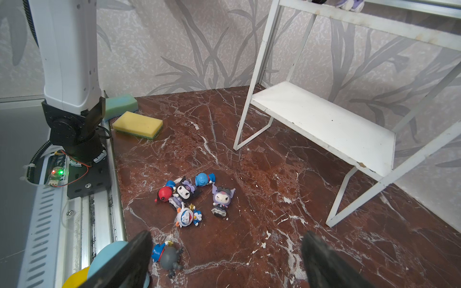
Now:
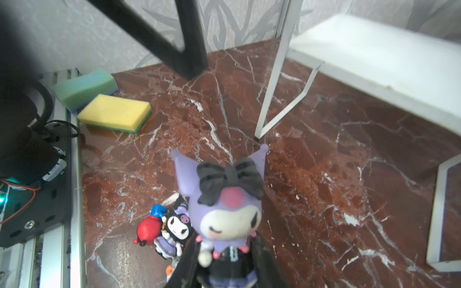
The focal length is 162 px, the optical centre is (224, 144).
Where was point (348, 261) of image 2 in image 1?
[282, 220]
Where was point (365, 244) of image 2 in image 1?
[293, 213]
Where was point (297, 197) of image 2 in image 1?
[257, 186]
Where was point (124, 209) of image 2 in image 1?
[146, 184]
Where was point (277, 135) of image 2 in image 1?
[248, 149]
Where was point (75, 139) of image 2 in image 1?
[109, 140]
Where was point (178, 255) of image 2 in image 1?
[182, 208]
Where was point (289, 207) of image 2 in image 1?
[251, 191]
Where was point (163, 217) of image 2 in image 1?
[174, 187]
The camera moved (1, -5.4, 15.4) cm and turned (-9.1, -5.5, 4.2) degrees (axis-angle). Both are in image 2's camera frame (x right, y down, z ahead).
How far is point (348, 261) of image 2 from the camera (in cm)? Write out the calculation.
Match in image 1: (282, 220)
Lens distortion: small, but non-square pixels can throw off triangulation
Depth ≈ 21.0 cm
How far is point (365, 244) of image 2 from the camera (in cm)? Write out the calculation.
Match in image 1: (293, 213)
Lens distortion: small, but non-square pixels can throw off triangulation
Depth ≈ 22.2 cm
